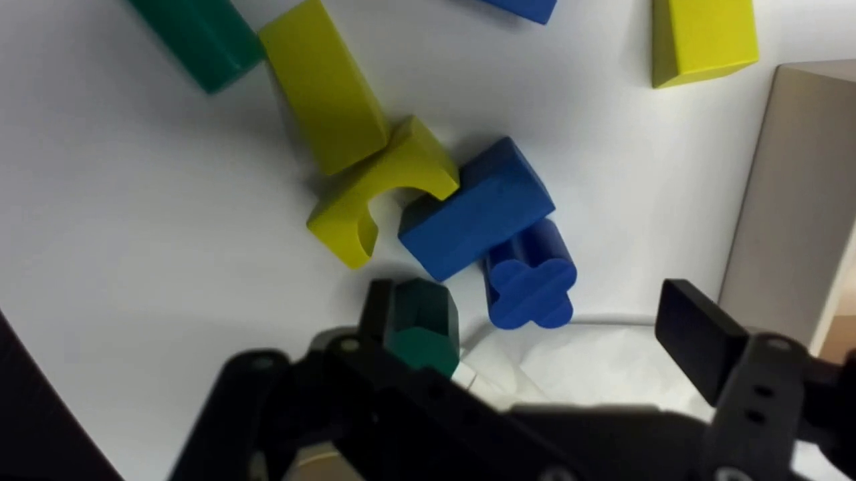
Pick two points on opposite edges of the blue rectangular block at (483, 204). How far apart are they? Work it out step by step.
Actual size ≈ 5.7 cm
Edges: (412, 254), (533, 170)
Size in pixels = √((533 − 412)² + (254 − 170)²) = 147 px
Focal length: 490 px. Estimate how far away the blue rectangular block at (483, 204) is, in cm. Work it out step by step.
Depth = focal length × actual size ÷ size in pixels = 490 × 5.7 ÷ 147 = 19.0 cm
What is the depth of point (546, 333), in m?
0.257
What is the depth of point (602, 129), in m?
0.214
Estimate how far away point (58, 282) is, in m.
0.247
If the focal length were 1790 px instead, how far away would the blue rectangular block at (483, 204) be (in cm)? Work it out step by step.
Depth = focal length × actual size ÷ size in pixels = 1790 × 5.7 ÷ 147 = 69.4 cm
